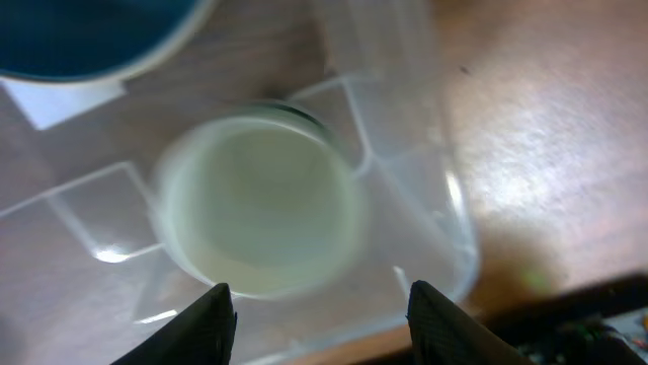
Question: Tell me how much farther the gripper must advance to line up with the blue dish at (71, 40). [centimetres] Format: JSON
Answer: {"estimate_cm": 13.4}

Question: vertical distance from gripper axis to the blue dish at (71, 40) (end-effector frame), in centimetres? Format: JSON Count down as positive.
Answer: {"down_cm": -6.4}

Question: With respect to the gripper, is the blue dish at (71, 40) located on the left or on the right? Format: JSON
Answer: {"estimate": "left"}

